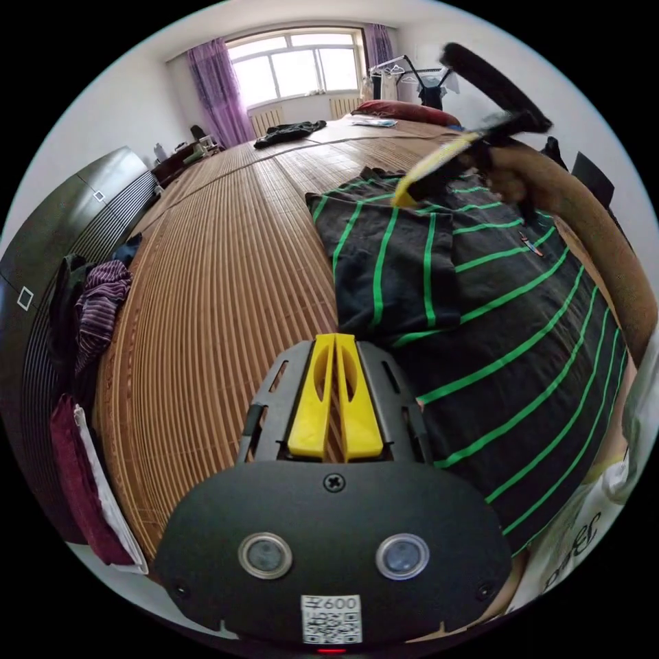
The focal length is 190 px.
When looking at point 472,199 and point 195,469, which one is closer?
point 195,469

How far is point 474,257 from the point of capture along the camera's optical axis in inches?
10.63

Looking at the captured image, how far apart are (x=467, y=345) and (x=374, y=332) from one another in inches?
4.99

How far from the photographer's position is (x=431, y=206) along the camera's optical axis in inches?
12.95

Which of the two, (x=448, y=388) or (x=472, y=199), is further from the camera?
(x=472, y=199)

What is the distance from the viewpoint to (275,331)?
0.857 ft

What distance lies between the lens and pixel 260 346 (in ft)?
0.83

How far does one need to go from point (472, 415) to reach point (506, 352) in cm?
10.5

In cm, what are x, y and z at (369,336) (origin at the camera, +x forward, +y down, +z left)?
(22.9, 0.1, -4.5)

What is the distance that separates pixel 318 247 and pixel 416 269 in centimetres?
16.9

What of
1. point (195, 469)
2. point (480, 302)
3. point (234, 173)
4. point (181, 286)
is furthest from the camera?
point (234, 173)

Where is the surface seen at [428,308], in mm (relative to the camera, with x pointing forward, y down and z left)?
(238, -36, -127)

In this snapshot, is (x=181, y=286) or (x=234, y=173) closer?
(x=181, y=286)

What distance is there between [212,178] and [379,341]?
1.10 meters

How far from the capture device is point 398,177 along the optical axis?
40.5 cm

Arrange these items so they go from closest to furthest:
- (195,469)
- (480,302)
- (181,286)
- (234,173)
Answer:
(195,469) < (480,302) < (181,286) < (234,173)

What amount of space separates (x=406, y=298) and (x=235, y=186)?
711 mm

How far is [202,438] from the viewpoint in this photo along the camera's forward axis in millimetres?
205

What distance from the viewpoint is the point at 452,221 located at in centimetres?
30.1

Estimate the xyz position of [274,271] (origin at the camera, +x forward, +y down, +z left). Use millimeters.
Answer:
(308, -108, 96)

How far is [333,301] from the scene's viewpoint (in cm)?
27.2

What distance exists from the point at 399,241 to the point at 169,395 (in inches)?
18.10

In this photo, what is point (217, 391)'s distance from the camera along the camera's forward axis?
232 mm
